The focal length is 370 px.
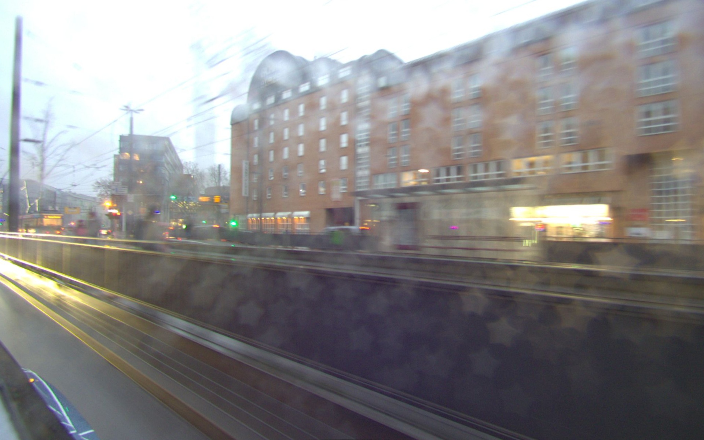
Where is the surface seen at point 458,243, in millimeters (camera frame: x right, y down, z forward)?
(4554, 984, 14830)

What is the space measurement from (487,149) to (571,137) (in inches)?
262

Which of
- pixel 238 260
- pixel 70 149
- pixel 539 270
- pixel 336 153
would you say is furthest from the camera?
pixel 336 153

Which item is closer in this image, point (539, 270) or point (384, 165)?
point (539, 270)

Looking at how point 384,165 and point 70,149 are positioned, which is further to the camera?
point 384,165

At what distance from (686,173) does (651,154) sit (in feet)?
8.24

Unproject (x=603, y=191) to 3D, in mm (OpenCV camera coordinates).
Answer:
(19825, -2054, 28187)

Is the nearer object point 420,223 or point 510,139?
point 420,223

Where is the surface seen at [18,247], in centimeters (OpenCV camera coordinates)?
(-1037, 88, 1155)

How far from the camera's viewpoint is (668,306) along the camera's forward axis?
7.23 meters

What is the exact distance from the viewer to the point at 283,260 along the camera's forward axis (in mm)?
16858

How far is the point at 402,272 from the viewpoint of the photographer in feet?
40.8

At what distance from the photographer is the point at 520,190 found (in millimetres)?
13307

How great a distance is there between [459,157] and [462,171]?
2655 millimetres

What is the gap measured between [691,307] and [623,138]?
25.3 metres

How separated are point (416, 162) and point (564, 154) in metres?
13.7

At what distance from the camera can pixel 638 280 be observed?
840 cm

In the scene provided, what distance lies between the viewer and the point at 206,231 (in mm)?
31426

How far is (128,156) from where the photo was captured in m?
40.4

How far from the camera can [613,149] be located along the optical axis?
27405 millimetres

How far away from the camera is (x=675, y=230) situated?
2616cm

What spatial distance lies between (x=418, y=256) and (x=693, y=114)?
23.5 meters

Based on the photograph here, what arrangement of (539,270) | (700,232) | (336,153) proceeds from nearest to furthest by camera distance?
1. (539,270)
2. (700,232)
3. (336,153)
